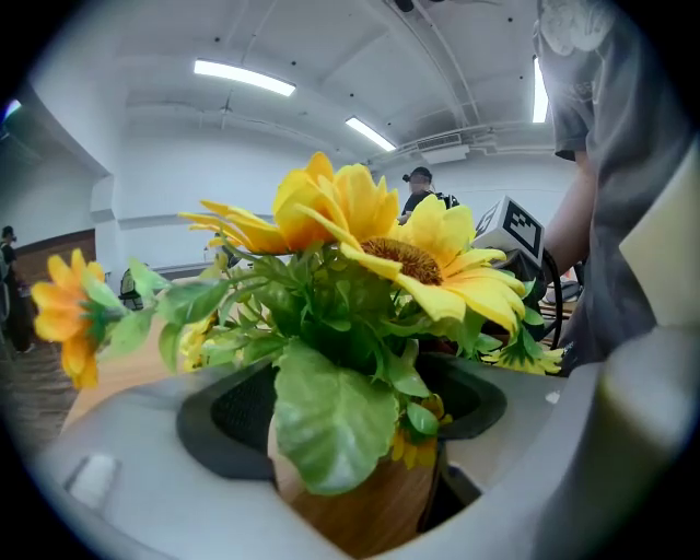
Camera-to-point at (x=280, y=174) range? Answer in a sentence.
It's roughly 2.70 meters from the lens.
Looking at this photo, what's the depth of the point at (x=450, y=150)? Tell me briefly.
Estimated at 2.45 meters.
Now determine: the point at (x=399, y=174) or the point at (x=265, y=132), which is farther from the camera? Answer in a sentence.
The point at (x=399, y=174) is farther.
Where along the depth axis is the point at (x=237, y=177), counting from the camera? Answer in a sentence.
That's 2.22 meters.
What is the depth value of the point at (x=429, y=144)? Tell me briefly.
Roughly 2.55 meters from the viewpoint.
